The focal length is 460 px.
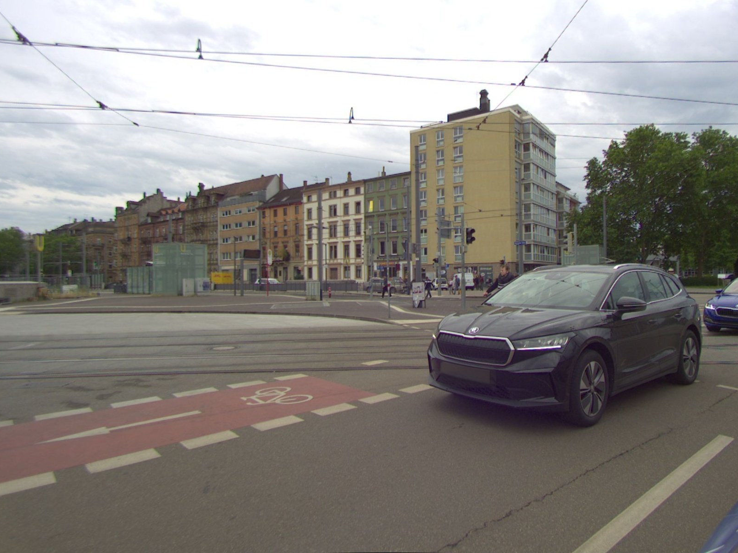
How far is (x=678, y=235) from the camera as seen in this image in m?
63.4

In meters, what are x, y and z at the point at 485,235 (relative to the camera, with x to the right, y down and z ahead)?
(15.72, -5.35, 60.88)

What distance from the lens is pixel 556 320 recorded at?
14.9ft

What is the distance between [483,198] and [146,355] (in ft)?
186

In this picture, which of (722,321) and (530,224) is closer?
(722,321)

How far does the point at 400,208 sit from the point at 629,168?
31373 millimetres

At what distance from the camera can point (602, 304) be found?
486 centimetres

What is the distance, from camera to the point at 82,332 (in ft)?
42.6

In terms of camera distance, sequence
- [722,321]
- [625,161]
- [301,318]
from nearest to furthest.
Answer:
1. [722,321]
2. [301,318]
3. [625,161]

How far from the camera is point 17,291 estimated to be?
101 feet

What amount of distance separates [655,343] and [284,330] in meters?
9.57

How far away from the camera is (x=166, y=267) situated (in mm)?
37884

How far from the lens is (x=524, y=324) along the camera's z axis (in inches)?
183

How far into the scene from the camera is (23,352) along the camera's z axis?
31.4ft

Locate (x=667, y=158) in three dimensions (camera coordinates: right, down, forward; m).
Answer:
(34.01, -12.92, 50.67)

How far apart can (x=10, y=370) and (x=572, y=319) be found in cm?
864

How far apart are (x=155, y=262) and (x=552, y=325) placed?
1558 inches

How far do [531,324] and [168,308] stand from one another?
22.8 metres

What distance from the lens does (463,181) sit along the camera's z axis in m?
62.9

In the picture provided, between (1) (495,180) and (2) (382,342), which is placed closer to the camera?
(2) (382,342)

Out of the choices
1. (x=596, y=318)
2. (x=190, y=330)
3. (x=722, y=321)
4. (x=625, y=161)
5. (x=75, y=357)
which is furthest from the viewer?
(x=625, y=161)

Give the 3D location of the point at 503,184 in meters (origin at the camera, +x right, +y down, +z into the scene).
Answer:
(17.69, -11.62, 59.25)

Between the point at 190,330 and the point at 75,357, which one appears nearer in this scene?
the point at 75,357
